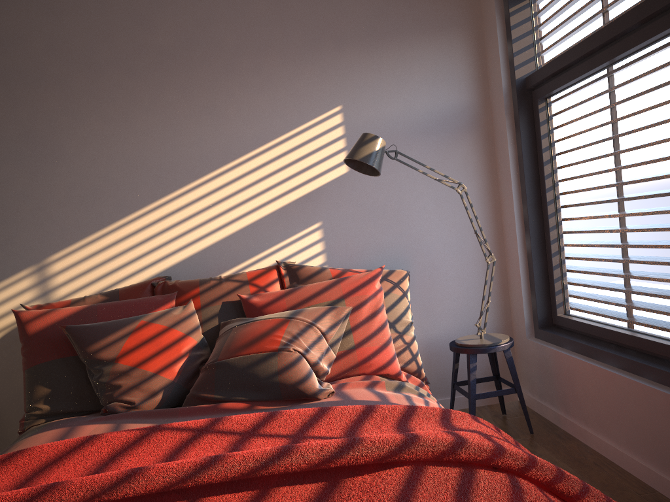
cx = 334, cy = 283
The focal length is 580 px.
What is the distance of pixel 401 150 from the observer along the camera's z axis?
11.0 ft

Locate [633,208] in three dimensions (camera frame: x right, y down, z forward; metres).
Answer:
(1.28, -0.32, 2.48)

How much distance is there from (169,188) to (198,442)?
6.38ft

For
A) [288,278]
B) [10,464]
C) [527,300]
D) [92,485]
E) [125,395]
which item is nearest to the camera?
[92,485]

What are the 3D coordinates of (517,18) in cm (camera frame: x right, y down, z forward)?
(99, -143, 313)

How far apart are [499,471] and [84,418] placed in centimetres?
165

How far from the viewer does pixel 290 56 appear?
326 centimetres

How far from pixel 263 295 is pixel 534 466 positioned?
1.71 m

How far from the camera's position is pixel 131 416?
2237 mm

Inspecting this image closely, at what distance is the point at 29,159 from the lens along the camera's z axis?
10.3 ft

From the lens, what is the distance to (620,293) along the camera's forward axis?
265 centimetres

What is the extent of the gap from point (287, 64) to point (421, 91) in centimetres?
78

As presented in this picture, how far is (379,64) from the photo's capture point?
332cm

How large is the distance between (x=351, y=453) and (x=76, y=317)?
182cm

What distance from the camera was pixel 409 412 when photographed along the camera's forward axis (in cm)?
177

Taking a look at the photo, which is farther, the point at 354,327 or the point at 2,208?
the point at 2,208

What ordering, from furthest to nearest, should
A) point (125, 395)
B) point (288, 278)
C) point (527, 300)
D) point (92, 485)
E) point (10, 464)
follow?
point (527, 300) > point (288, 278) > point (125, 395) > point (10, 464) > point (92, 485)

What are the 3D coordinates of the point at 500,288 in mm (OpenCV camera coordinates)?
(999, 35, 3489)

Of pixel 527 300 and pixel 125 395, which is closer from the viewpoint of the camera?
pixel 125 395

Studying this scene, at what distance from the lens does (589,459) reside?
8.53 ft

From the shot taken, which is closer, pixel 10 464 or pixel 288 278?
pixel 10 464

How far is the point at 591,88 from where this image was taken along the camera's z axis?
2.67m

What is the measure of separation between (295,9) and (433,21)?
0.79m
